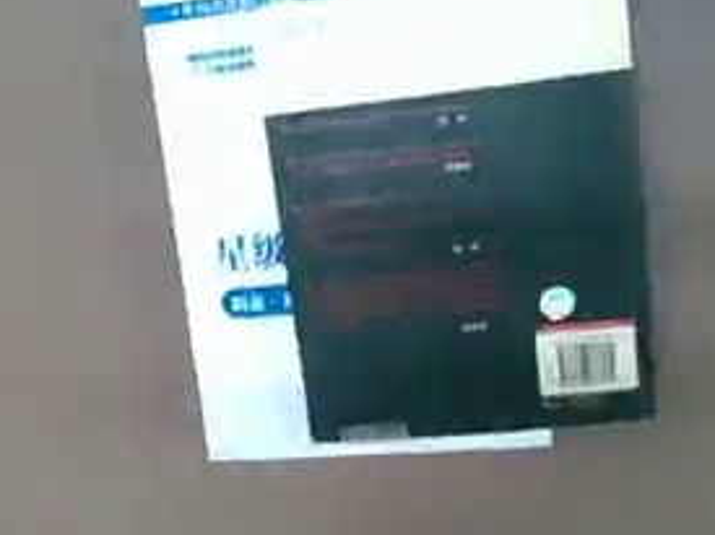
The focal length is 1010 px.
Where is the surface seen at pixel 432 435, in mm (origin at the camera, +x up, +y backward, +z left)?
(-80, -489, -35)

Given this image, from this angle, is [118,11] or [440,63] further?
[118,11]

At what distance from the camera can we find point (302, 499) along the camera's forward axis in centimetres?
56.1

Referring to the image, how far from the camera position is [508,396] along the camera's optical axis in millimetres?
480

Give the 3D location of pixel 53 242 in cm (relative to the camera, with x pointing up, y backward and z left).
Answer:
(1.4, -54.6, 17.0)

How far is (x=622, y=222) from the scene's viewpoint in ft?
1.499

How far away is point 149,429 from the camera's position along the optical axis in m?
0.563

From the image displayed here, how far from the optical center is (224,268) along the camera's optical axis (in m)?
0.494

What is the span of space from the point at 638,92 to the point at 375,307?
0.164 meters

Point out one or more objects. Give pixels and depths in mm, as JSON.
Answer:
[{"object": "book", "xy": [466, 258], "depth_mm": 466}]

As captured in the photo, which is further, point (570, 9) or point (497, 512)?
point (497, 512)

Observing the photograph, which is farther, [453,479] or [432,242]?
[453,479]

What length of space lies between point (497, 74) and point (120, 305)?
0.240 meters

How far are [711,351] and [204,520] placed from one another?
0.286 meters

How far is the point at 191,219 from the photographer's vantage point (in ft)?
1.610

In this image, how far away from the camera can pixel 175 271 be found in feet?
1.776

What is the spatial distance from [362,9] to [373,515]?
273mm

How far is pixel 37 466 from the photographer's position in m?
0.576
